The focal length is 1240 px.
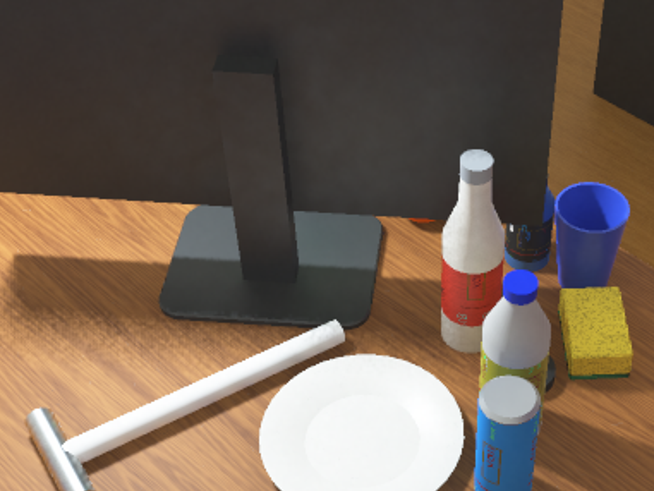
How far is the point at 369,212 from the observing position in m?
1.266

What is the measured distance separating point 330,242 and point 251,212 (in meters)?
0.134

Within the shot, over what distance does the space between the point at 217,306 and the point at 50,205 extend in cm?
26.3

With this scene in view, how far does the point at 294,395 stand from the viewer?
1.205 metres

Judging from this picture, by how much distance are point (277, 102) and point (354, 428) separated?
315mm

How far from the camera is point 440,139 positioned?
1.186 meters

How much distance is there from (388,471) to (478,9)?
0.427 meters

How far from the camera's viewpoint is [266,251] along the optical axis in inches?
50.79

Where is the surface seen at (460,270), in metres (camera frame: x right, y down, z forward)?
(0.126, 0.024, 1.168)

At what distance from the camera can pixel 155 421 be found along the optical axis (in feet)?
3.894

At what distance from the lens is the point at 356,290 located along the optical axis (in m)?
1.304

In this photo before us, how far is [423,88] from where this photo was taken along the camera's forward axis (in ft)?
3.762

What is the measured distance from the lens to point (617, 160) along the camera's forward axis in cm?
282.9

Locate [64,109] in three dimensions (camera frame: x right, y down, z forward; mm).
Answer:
(-249, -130, 1231)

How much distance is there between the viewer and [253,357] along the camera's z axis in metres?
1.228

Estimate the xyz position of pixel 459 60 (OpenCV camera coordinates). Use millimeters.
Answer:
(119, -167, 1119)
